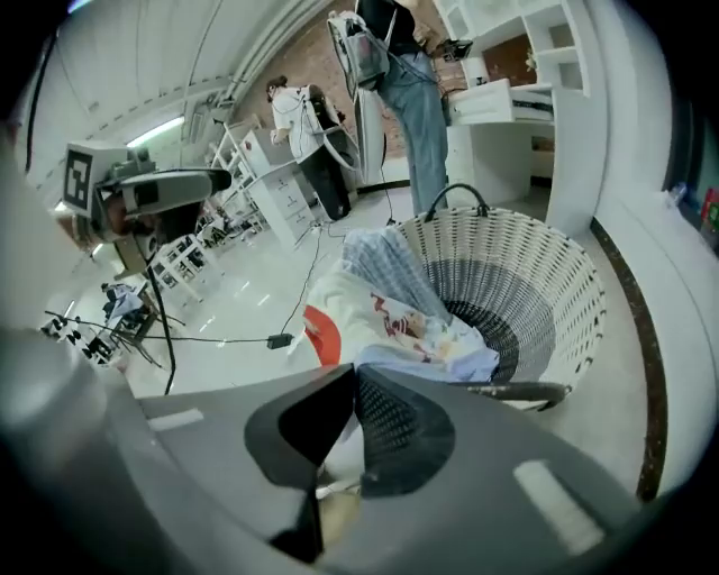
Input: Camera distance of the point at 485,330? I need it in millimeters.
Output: 435 mm.
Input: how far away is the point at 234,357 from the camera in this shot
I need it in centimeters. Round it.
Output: 85 cm.
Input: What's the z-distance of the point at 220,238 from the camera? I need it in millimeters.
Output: 3671 mm.
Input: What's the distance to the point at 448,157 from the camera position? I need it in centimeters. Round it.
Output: 107 cm.
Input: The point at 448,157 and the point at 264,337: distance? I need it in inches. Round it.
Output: 72 in.
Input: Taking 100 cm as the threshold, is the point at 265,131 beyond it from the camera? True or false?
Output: True.
